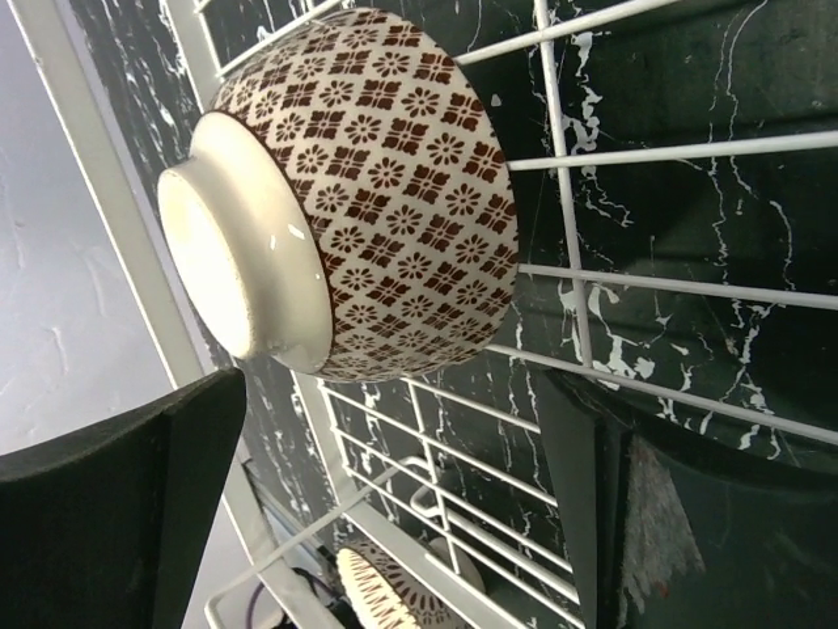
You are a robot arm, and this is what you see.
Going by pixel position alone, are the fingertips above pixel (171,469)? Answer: Yes.
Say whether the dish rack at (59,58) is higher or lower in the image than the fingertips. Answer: Higher.
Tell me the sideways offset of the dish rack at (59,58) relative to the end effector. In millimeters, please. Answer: Left: 124 millimeters.
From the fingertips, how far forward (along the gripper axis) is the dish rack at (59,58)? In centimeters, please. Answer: 11.6 centimeters.
